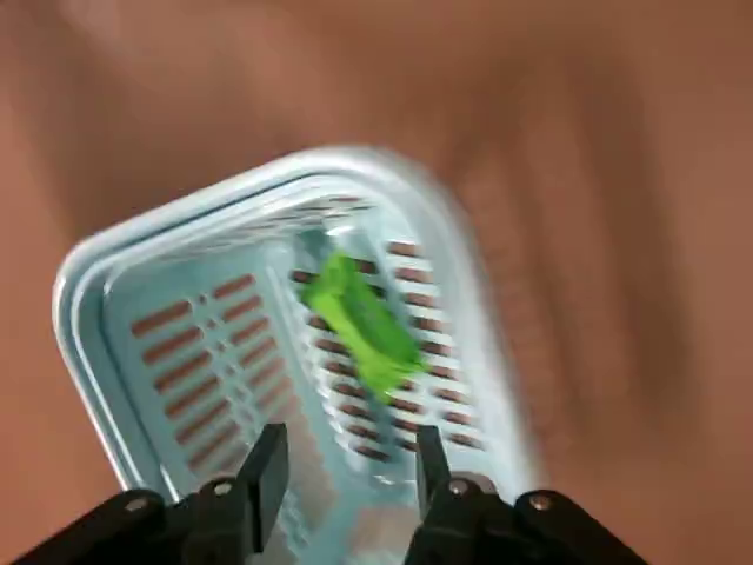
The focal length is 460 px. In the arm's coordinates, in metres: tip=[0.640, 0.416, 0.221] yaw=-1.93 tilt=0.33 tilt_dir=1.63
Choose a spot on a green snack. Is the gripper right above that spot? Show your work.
Green snack: at (385, 353)
Spot straight below the gripper: (451, 289)
Gap right in the picture: about -0.042 m
Gap up in the picture: about -0.044 m
Picture right, in the arm's axes = (cos(yaw), sin(yaw)) = (cos(-1.93), sin(-1.93)) = (-0.352, -0.936)
Picture up, in the arm's axes = (-sin(yaw), cos(yaw)) = (0.936, -0.352)
Move = gap right * picture right + gap up * picture up = -0.042 * (-0.352, -0.936) + (-0.044) * (0.936, -0.352) = (-0.026, 0.055) m
Goal = tip + move = (0.640, 0.416) + (-0.026, 0.055) = (0.614, 0.471) m
Length of the move = sqrt((-0.026)^2 + 0.055^2) = 0.061 m
Lined up (within 0.02 m)? 0.061 >= 0.02, so no
